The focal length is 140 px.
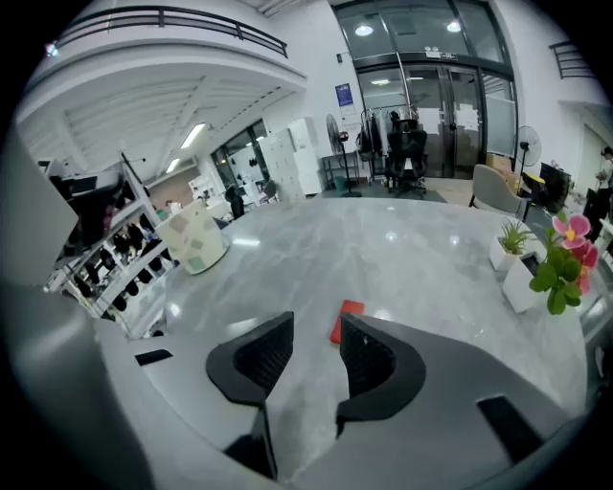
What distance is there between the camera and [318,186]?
10.391 feet

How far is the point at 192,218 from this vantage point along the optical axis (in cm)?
34.0

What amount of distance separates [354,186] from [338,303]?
3.28 metres

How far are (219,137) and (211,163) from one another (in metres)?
1.13

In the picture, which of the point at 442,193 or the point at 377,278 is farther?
the point at 442,193

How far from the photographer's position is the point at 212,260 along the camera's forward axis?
403 mm

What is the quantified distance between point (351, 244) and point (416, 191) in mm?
2569

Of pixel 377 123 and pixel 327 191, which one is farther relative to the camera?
pixel 327 191

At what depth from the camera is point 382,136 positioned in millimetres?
2158

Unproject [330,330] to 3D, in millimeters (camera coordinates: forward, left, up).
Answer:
(185, -23, -122)

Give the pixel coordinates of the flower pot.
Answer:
(530, 269)

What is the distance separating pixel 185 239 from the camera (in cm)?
33.4

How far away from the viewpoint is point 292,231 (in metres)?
0.45

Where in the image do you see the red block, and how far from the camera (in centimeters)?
(351, 307), 19.2 centimeters

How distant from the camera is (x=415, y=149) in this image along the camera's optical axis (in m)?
1.48

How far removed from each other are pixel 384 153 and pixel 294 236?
290.3 centimetres

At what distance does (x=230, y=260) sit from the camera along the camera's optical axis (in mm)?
404

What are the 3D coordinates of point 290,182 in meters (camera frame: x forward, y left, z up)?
(3.454, 0.591, 1.548)

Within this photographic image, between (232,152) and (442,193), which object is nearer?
(442,193)
